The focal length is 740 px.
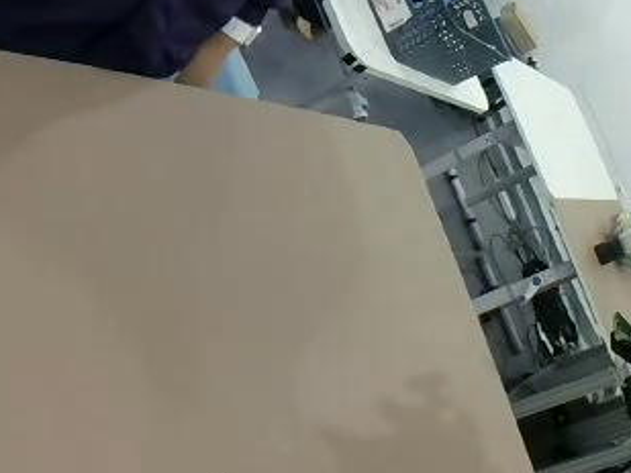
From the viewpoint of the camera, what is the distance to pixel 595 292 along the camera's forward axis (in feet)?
7.354

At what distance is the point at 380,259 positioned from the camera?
919 millimetres

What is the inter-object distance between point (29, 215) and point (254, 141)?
1.060 ft

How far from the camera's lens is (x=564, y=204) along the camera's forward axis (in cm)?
234.9

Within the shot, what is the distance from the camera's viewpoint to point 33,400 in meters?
0.473

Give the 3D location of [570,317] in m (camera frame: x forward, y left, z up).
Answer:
(3.130, -1.123, -0.356)

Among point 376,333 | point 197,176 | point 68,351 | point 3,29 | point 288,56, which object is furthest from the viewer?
point 288,56

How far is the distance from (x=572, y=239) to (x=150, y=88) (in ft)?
6.148

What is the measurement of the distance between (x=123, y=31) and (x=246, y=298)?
0.277 meters

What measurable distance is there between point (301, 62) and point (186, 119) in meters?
2.027

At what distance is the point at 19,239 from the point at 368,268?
468 millimetres

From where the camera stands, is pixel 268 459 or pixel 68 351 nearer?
pixel 68 351

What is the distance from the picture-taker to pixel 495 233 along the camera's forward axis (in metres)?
3.323

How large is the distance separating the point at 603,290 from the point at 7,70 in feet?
7.037

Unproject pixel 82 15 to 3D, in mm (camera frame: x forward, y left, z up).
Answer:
(630, 213, 198)

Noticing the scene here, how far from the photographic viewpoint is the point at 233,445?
0.602m

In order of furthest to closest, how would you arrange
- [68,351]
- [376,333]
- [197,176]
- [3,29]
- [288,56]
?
[288,56] → [376,333] → [197,176] → [3,29] → [68,351]

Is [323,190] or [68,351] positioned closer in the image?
[68,351]

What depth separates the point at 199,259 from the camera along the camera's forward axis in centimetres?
66.4

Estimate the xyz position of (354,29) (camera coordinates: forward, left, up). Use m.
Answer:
(1.173, -0.058, 0.336)

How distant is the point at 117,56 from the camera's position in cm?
68.9

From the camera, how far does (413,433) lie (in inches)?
32.21

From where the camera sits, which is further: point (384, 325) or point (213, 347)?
point (384, 325)
